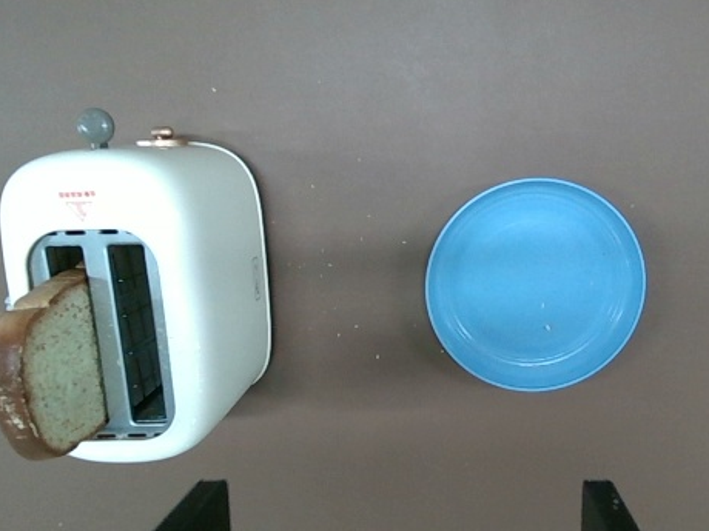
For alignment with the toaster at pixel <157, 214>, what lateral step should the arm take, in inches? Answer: 7.0 inches to the left
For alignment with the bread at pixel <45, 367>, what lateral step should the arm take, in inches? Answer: 9.2 inches to the left
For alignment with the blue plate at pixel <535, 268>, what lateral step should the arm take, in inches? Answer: 3.6 inches to the right
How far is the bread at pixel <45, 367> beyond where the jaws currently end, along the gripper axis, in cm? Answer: roughly 19.4 centimeters
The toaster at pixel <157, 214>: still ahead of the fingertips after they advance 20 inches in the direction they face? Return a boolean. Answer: false
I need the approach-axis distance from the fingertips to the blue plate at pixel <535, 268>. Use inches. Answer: roughly 15.4 inches
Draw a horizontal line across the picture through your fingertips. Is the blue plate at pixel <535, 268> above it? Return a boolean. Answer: true
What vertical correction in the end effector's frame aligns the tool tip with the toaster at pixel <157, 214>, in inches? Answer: 3.0 inches up
